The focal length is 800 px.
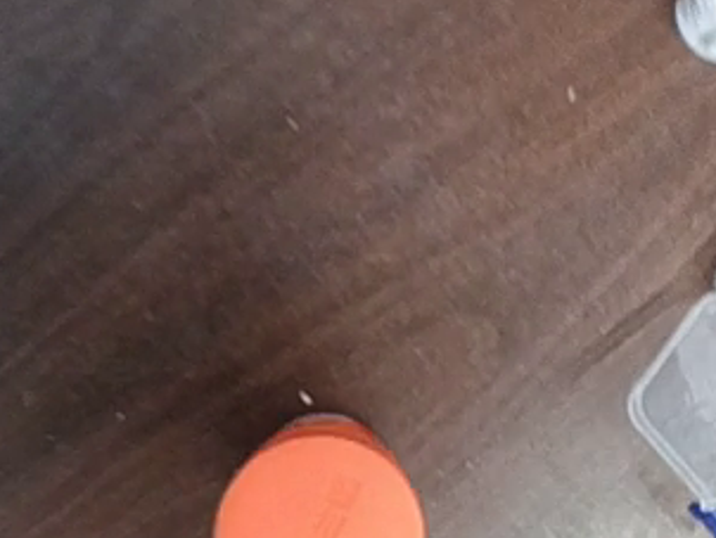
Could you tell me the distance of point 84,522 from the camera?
11.33 inches

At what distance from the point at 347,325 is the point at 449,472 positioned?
0.222 ft

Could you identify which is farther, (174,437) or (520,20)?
(520,20)

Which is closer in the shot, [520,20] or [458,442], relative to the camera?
[458,442]

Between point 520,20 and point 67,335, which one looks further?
point 520,20

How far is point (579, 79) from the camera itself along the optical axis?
12.42 inches

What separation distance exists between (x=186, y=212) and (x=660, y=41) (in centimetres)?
21.1

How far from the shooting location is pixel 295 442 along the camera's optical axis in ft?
0.624

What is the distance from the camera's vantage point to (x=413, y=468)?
0.965ft

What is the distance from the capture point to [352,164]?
30.8 cm

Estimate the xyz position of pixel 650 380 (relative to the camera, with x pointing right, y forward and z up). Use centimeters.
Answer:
(11.6, 30.0, -4.2)

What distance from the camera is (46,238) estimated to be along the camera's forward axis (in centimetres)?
30.2

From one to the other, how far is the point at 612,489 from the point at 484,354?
0.244ft

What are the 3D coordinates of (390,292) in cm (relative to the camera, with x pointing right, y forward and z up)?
(1.2, 30.2, -0.9)

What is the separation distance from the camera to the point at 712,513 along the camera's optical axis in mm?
265

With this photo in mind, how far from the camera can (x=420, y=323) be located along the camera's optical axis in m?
0.301

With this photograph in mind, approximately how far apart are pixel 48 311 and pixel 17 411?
0.042 metres

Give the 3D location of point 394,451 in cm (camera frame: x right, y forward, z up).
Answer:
(1.5, 29.5, -6.8)

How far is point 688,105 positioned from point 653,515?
0.166 metres

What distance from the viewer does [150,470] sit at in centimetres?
29.1

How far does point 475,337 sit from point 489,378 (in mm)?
16
